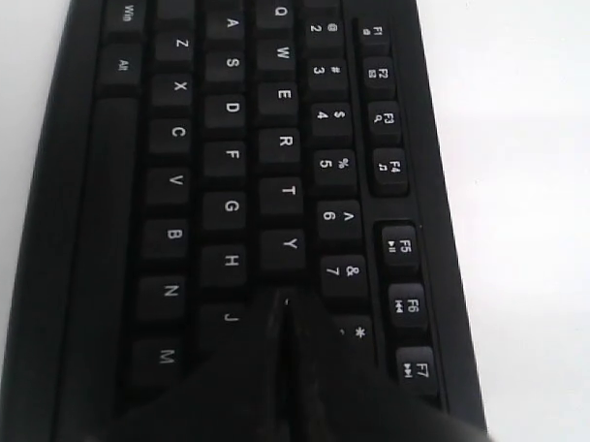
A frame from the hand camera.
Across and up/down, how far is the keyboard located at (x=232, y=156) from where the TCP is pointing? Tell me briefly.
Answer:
Move the gripper 0.017 metres to the left and 0.034 metres up.
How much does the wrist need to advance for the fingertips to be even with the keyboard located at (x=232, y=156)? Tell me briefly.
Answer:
That'd be 0.061 metres.
